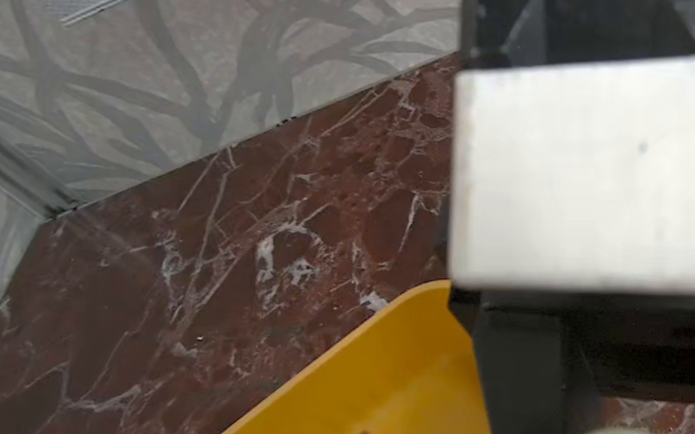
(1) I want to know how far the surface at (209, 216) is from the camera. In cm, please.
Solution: 68 cm
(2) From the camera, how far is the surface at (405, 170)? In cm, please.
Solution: 56 cm
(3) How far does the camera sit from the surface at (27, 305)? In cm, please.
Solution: 75 cm
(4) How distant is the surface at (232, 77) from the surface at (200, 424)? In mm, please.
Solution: 401 mm
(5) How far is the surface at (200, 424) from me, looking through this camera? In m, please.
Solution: 0.51 m
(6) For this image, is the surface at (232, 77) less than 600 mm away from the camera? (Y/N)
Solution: N
